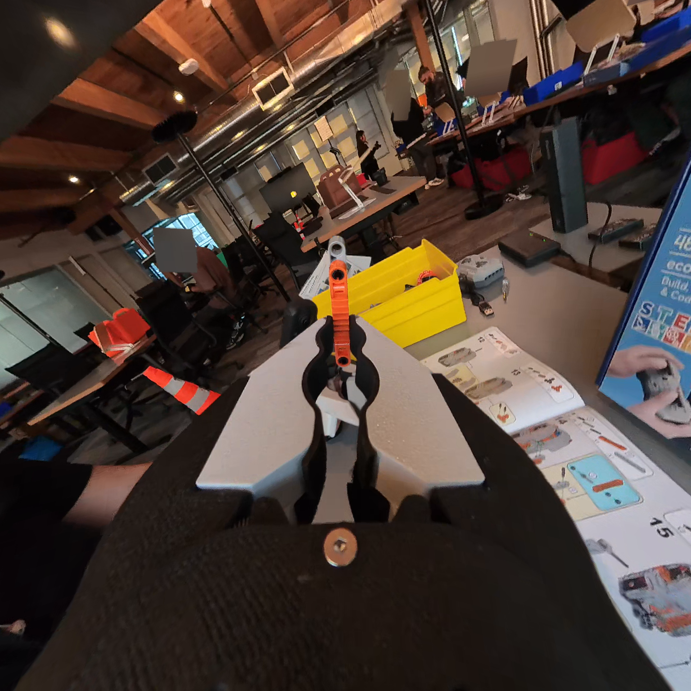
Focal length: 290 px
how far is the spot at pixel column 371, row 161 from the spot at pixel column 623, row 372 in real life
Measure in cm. Close to 450.5 cm.
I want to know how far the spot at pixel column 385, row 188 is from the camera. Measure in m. Maybe 1.916 m.
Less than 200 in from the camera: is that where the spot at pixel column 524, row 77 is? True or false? true
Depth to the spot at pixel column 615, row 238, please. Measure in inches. That's 18.5 in.
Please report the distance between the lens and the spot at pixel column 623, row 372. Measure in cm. 24.5 cm.
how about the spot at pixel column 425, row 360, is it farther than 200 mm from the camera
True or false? true
